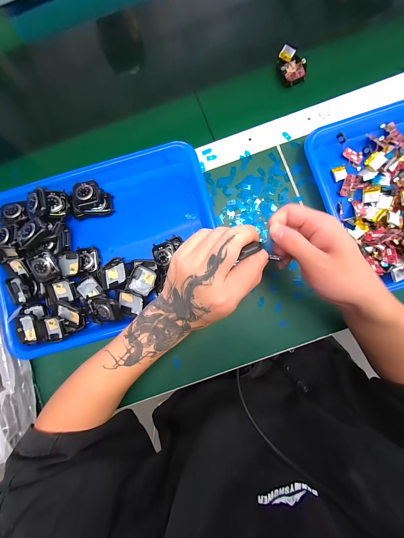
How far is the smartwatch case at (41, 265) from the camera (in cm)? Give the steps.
Edges: (37, 253), (50, 282)
True size ~ 4.5 cm
Size in the image = sqrt((50 - 37)**2 + (282 - 253)**2) = 32 px
Focal length ~ 200 px
Distance = focal length * true size / size in the image = 200 * 4.5 / 32 = 28.1 cm
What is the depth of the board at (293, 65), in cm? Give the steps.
Edges: (286, 43), (286, 87)
True size ~ 7.1 cm
Size in the image = 87 - 43 = 44 px
Distance = focal length * true size / size in the image = 200 * 7.1 / 44 = 32.3 cm
